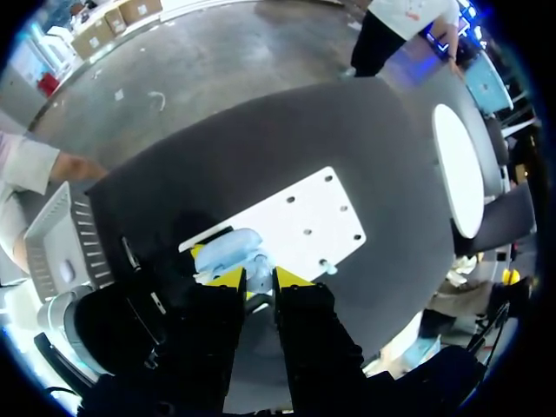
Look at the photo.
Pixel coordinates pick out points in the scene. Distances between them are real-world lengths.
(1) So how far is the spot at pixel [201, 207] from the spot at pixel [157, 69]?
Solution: Looks like 167 cm.
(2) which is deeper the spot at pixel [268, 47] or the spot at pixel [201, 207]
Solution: It's the spot at pixel [268, 47].
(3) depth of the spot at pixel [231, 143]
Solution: It's about 30 cm away.
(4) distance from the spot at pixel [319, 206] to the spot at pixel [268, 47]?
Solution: Roughly 165 cm.
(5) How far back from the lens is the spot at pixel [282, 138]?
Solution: The spot at pixel [282, 138] sits about 31 cm away.
